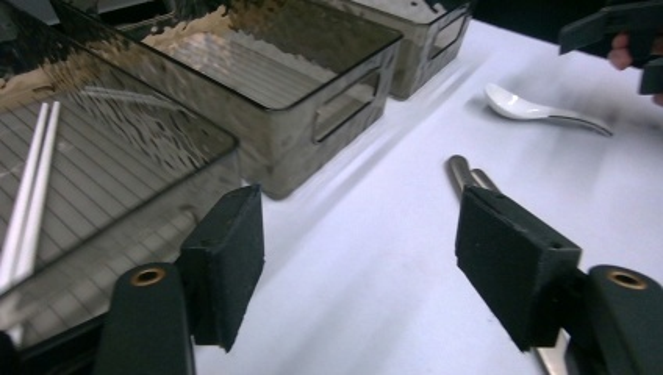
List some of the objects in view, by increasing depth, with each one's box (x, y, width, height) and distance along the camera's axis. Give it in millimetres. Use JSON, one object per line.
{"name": "white chopstick", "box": [0, 102, 61, 190], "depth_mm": 192}
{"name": "transparent gray plastic bin", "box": [0, 0, 241, 345], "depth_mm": 248}
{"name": "transparent gray plastic bin", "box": [319, 0, 156, 100], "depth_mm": 310}
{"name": "white spoon", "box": [485, 83, 128, 53], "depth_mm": 336}
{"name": "transparent gray plastic bin", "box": [52, 0, 348, 198], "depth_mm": 349}

